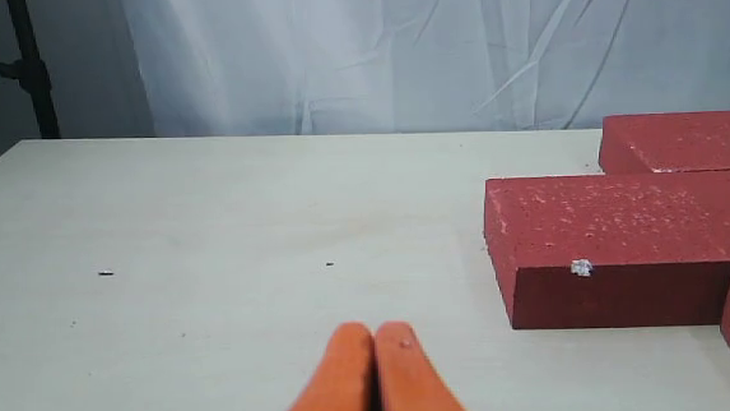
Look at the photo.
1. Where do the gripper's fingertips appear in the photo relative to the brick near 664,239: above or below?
below
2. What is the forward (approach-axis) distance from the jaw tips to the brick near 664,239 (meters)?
0.270
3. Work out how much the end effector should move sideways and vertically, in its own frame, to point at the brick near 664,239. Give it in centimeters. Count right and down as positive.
+18.8, +9.0
